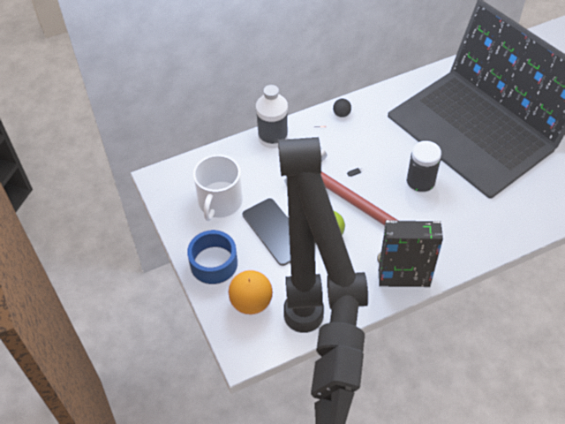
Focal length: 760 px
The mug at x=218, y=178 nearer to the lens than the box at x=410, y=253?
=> no
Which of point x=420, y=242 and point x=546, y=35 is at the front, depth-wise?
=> point x=420, y=242
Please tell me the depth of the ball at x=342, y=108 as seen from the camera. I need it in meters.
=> 1.66 meters
